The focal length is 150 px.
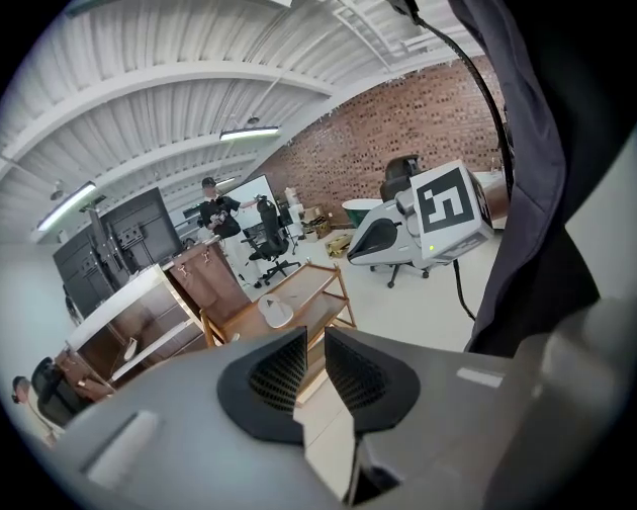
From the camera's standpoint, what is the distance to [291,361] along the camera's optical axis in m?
0.09

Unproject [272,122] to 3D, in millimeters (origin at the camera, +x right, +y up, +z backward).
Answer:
(-1039, 3010, -2756)

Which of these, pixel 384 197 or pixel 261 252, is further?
pixel 261 252

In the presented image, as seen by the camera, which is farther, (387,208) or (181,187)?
(181,187)

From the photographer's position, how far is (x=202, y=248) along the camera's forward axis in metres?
0.62

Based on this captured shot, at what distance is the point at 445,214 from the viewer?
0.11 metres

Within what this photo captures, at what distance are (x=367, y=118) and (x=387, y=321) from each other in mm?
2974

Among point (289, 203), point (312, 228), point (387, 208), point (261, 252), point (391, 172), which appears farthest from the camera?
point (289, 203)

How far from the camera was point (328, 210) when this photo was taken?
3600mm

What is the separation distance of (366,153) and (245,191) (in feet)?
8.06

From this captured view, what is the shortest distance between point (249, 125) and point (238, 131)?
851 millimetres

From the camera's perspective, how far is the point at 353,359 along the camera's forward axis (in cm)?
7.4

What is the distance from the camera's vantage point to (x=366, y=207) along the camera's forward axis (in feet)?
7.62

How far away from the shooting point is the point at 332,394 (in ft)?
2.50

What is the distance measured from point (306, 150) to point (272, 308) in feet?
11.65

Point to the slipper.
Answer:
(130, 350)

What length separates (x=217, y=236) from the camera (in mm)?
705

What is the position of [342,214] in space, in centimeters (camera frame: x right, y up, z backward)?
(54.2, 93.6, -339.4)
